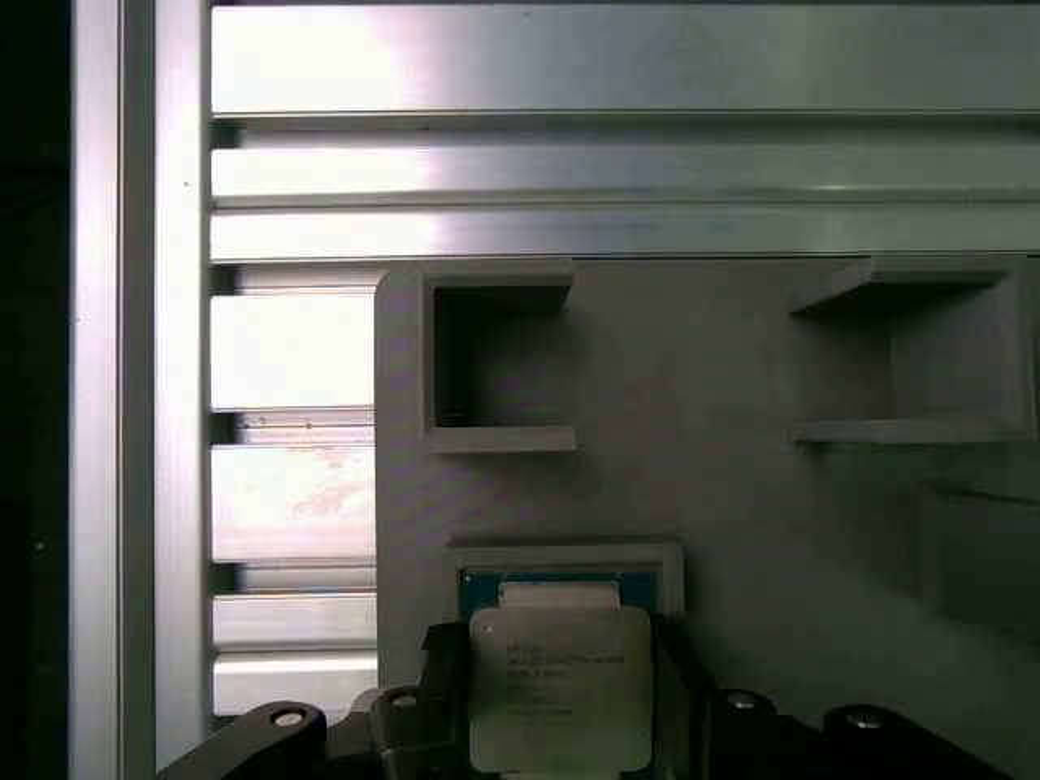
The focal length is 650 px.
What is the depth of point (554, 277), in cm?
13.0
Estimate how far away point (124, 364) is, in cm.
17.1
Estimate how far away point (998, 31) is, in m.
0.179
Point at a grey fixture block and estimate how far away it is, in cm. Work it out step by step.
Location: (951, 316)
Edges: (910, 257), (913, 442)
Span in the image = sqrt((913 - 910)**2 + (442 - 257)**2) = 185 px
Real span ~ 3.8 cm
Depth = focal length * real span / span in the image = 650 * 3.8 / 185 = 13.4 cm
